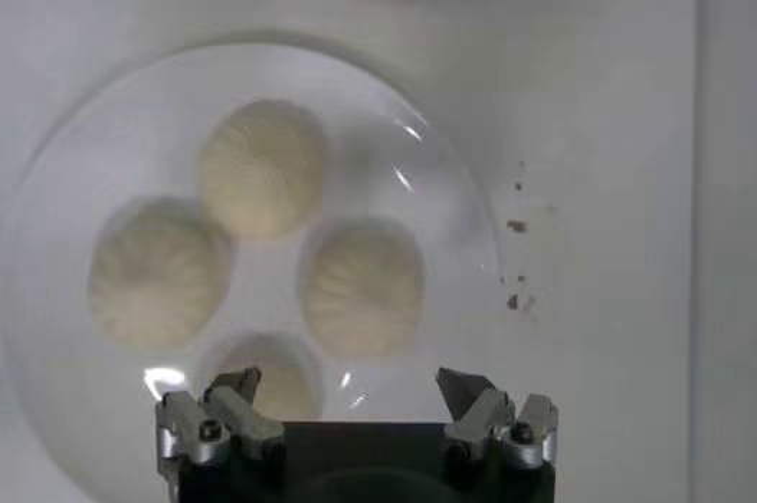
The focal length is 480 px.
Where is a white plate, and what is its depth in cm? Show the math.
Location: (115, 163)
Edges: (3, 352), (471, 177)
Apparent span = √((471 - 3)² + (352 - 177)²) = 500 px
True span ≈ 31.4 cm
Distance from the camera = focal length × true span / apparent span = 480 × 31.4 / 500 = 30.1 cm
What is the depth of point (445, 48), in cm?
34.8
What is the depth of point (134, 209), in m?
0.306
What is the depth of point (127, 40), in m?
0.314
